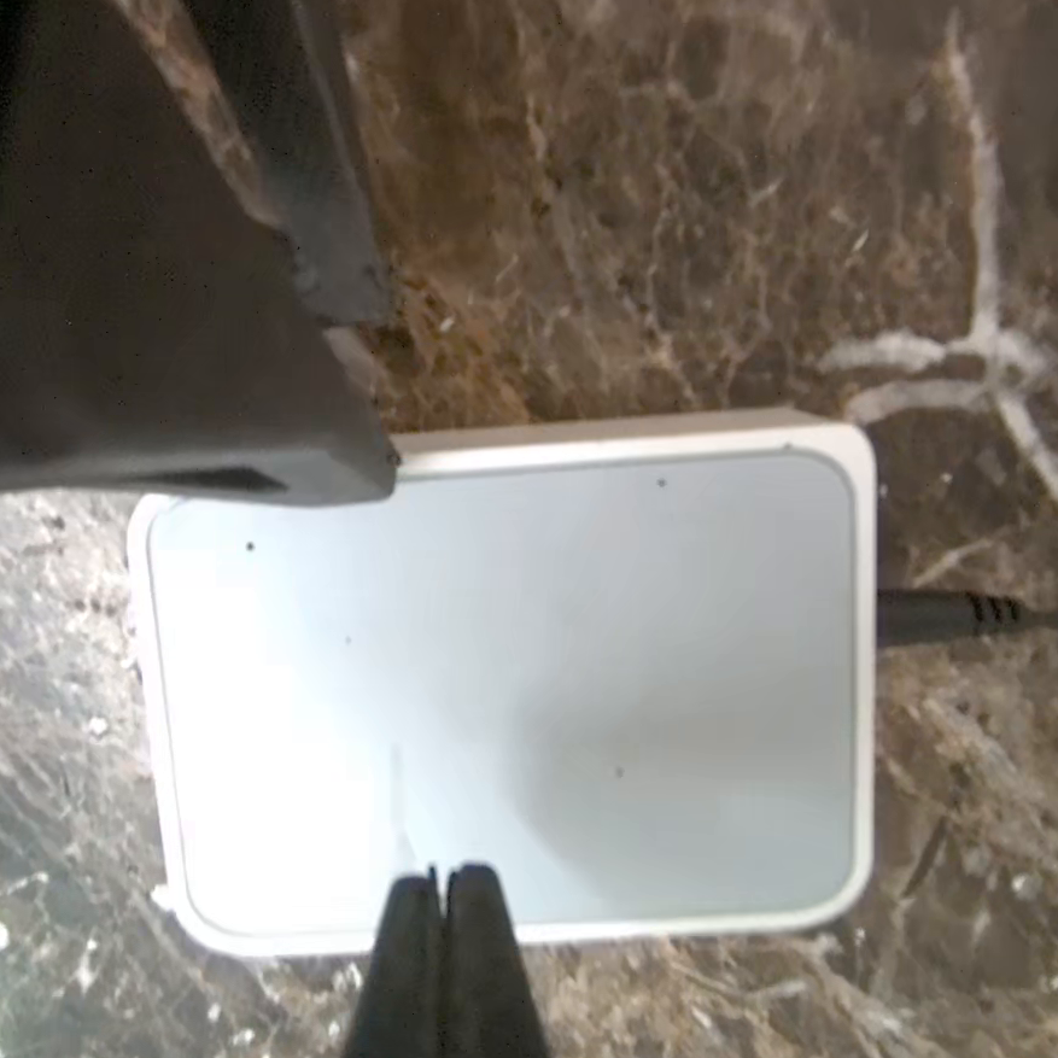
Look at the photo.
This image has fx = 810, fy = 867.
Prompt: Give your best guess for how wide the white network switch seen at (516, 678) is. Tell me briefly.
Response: 7.1 cm, roughly.

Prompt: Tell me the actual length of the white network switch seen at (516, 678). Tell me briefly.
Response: Probably 10.3 cm.

